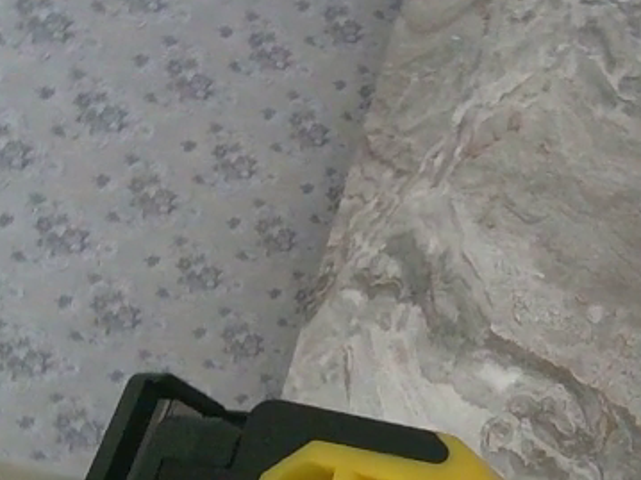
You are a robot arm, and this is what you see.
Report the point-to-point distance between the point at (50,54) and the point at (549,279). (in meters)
0.473
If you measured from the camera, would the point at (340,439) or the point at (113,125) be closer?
point at (340,439)
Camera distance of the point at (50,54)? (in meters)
0.641
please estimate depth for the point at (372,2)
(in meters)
0.756
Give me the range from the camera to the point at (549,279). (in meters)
0.407
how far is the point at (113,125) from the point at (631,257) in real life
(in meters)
0.483
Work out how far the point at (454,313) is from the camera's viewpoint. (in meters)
0.481
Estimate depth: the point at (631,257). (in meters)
0.357
